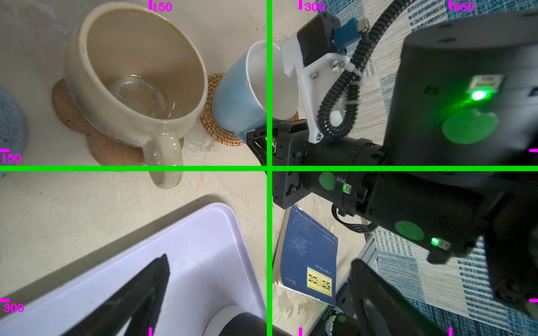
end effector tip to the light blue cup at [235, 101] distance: 16.6 centimeters
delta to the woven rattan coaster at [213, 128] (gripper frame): left 6.1 centimeters / up 0.7 centimeters / forward 20.2 centimeters
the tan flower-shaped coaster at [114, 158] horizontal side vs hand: left
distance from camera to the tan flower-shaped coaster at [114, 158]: 19.1 centimeters
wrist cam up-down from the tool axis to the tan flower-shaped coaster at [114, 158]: up 0.5 centimeters
